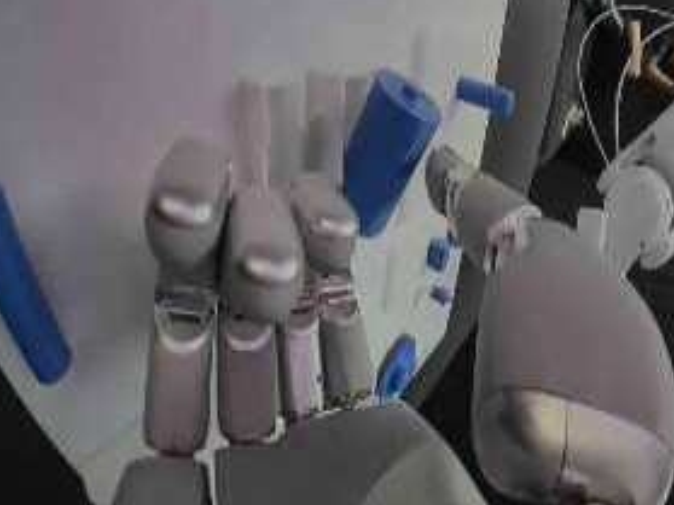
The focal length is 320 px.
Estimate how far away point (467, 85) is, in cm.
23.0
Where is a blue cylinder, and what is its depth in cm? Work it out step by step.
Pixel: (387, 146)
Edges: (349, 139), (414, 172)
Size in pixels = sqrt((414 - 349)^2 + (172 - 139)^2) = 73 px
Real size: about 3.4 cm
Distance from the camera = focal length * real size / size in pixels = 320 * 3.4 / 73 = 14.9 cm
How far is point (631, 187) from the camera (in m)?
0.286
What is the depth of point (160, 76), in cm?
8.9
